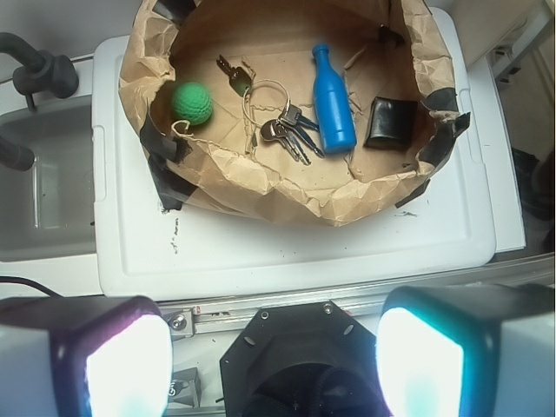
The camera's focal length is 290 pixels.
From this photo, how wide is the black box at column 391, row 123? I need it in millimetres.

43mm

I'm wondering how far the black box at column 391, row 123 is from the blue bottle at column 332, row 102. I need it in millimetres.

62mm

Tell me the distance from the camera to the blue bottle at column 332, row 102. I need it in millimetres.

280mm

